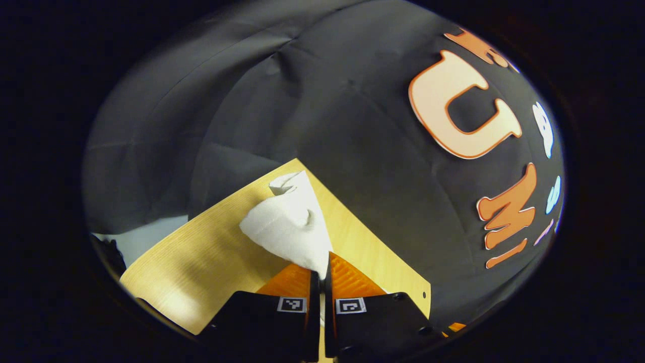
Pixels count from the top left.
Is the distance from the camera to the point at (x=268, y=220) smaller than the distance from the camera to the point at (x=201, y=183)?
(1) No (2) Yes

(2) Yes

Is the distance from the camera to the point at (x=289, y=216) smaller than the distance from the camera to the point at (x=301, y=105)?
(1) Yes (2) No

(1) Yes

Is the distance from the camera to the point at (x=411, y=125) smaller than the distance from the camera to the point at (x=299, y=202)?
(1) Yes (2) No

(2) No

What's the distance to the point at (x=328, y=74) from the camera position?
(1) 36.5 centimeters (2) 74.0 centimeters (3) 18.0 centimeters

(1) 36.5 centimeters

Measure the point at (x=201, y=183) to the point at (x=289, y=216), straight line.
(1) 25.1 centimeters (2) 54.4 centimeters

(2) 54.4 centimeters

